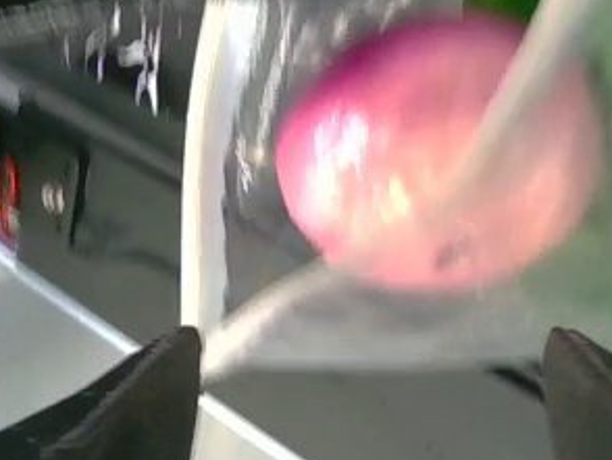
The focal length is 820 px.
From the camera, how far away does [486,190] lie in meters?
0.175

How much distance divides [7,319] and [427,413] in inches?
13.68

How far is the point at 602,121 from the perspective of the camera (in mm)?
182

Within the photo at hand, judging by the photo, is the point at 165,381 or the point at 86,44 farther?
the point at 86,44

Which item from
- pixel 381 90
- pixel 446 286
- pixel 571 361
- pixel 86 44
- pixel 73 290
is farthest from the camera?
pixel 73 290

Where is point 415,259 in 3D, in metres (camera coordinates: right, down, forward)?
(0.025, 0.007, 0.187)

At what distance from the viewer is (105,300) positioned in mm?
557

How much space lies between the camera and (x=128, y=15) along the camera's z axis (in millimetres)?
488

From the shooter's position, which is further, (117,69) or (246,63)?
(117,69)

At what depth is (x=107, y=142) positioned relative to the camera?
0.523 m

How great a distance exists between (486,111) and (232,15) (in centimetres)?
6.1

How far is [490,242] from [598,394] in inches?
3.07

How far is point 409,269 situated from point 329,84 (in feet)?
0.152

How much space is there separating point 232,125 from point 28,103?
397 mm

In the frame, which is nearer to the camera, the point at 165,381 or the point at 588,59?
the point at 165,381

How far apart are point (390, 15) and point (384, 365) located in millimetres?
184

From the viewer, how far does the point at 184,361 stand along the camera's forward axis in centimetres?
13.3

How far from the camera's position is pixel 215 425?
52.6 centimetres

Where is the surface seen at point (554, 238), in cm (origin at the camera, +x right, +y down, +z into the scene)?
(5.7, 0.2, 18.3)

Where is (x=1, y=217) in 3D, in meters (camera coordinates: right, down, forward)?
(-0.216, -0.009, 0.600)

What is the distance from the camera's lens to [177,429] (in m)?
0.129

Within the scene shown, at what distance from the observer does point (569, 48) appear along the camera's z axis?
6.77 inches

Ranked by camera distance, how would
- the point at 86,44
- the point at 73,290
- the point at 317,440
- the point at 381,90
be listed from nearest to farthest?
1. the point at 381,90
2. the point at 317,440
3. the point at 86,44
4. the point at 73,290
